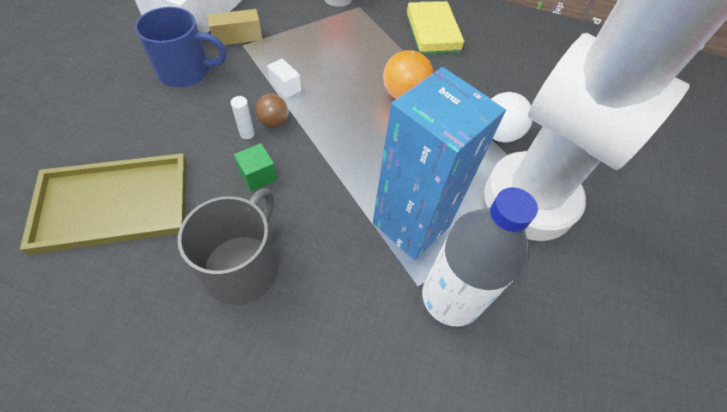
1. From where this photo was taken, how far away is the spot at pixel (108, 374)? Roughly is fine. Reply in plain English.
41 cm.
2. Is the spot at pixel (569, 142) farther from the camera than the mug at (179, 53), or is it the other way around? Reply in plain English.
I think the mug at (179, 53).
3. In terms of distance from the camera, does the bottle at (479, 260) exceed the cube at (255, 166)? Write 1 for yes and 0 for no.
0
4. Which lies at a shorter distance from the camera: the spot at pixel (546, 117) or the spot at pixel (203, 103)? Reply in plain English.
The spot at pixel (546, 117) is nearer the lens.
5. how far behind the spot at pixel (385, 154), depth-wise, is the block at (236, 27)? Roughly is fine. Reply in plain English.
25 cm more distance.
6. Work out whether the spot at pixel (165, 200) or the spot at pixel (467, 324) is the more distant one. Reply in plain English.
I'd go with the spot at pixel (165, 200).
